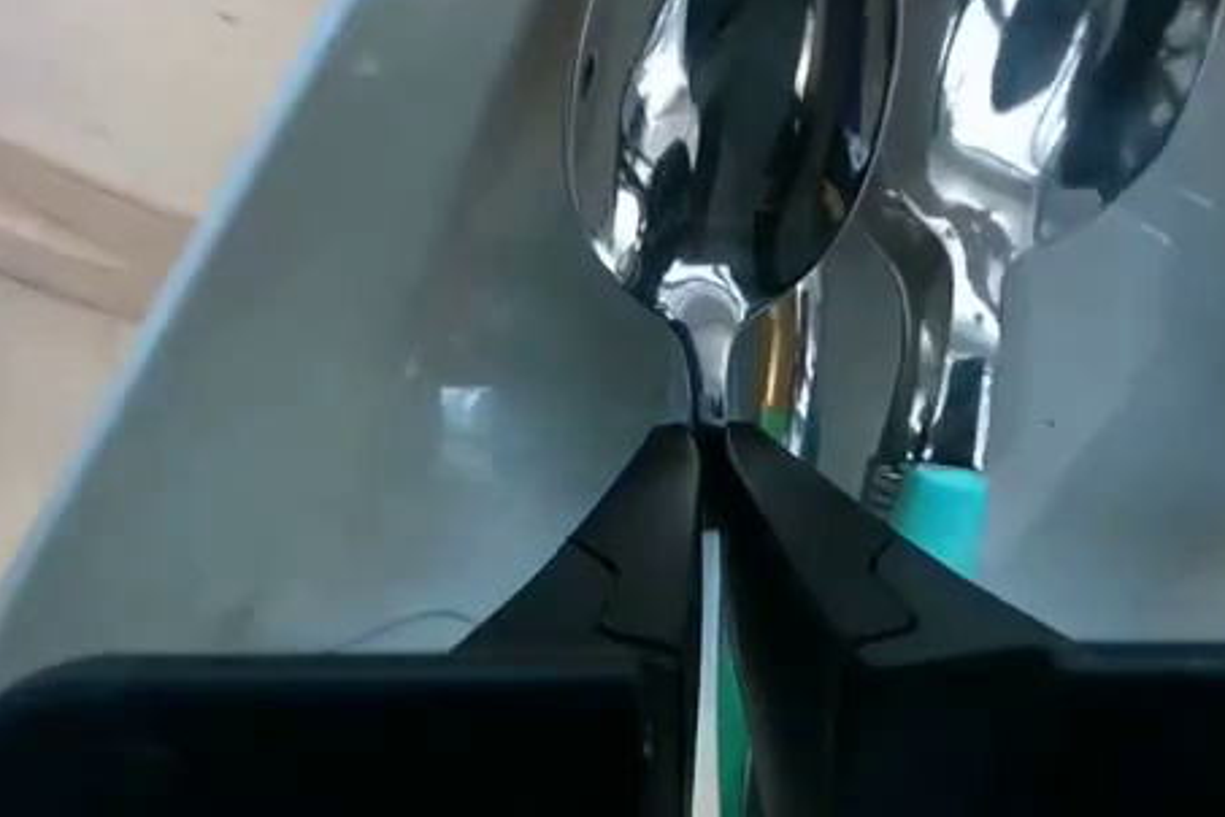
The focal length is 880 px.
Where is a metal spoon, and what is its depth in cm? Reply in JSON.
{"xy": [736, 58], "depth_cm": 10.2}
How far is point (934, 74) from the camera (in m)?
0.112
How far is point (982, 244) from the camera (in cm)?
11.9
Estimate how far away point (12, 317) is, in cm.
14.1
